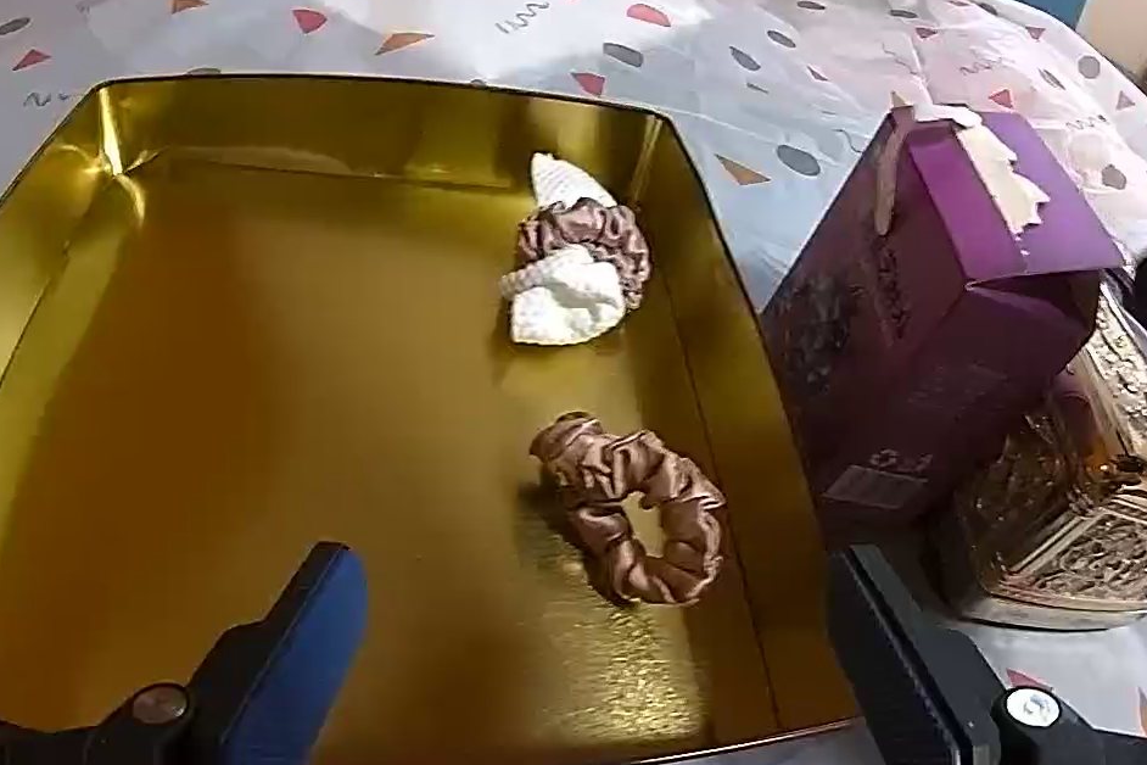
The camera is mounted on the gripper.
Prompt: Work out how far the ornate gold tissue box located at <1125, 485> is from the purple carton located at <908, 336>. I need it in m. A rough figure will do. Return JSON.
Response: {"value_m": 0.09}

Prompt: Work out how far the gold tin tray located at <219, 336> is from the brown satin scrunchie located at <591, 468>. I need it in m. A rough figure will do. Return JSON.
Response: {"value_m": 0.15}

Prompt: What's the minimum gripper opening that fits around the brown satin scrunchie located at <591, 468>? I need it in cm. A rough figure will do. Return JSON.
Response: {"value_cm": 4}

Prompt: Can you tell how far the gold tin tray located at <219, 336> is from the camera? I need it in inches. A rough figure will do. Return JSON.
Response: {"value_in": 10}

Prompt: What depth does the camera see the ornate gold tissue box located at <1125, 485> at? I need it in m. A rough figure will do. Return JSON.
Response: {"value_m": 0.19}

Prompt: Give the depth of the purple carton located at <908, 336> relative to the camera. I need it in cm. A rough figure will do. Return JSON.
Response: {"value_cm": 21}

